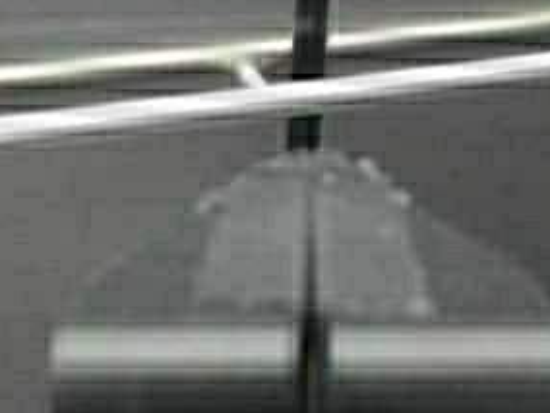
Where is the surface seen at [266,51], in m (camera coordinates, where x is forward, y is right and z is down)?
(0.976, -0.007, -0.118)

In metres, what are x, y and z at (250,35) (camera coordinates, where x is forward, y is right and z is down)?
(0.966, -0.018, -0.129)

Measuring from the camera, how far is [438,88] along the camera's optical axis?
3.220 ft

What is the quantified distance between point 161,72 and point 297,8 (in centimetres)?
11.3

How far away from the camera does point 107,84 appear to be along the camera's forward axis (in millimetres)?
943

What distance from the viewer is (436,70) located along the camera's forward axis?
0.971 m

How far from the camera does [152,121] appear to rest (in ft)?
2.954

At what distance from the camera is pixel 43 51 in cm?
91.8

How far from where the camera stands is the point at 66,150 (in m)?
0.966

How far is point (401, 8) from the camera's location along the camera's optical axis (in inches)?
39.35

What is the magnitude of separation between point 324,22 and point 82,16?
0.614 feet

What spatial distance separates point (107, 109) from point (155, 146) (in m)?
0.103

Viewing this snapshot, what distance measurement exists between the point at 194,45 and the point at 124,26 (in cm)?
5.6

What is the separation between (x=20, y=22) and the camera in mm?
900

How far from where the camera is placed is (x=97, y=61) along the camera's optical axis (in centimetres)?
93.3

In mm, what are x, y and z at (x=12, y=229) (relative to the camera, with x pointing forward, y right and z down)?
(985, -199, 17)
